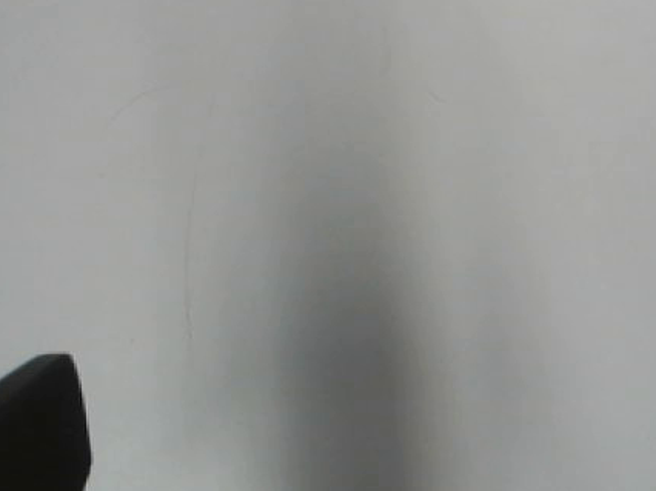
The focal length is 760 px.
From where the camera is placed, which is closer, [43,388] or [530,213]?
[43,388]

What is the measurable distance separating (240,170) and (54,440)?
222 millimetres

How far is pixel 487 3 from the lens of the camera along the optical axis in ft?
1.143

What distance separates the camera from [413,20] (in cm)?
34.5

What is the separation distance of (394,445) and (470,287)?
7.3 cm

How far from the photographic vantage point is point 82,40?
0.332m

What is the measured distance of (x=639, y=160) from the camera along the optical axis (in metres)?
0.341

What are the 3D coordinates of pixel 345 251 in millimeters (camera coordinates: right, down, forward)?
(8, 3, 325)

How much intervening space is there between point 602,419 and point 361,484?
0.345ft

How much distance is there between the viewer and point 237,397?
313 millimetres

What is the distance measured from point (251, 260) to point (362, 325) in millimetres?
54

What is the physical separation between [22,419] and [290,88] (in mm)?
249

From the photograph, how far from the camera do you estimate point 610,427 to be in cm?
32.1

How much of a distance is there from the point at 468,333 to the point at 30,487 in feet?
0.778

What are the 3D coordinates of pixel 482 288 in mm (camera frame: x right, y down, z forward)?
(67, 19, 327)

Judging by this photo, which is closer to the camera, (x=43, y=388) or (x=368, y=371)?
(x=43, y=388)

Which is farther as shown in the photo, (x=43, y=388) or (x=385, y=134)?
(x=385, y=134)

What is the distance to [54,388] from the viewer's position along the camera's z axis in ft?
0.373

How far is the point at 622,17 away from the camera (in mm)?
352

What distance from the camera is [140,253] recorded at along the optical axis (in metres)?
0.319

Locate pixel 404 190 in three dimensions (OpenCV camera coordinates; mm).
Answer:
(34, -24, 332)
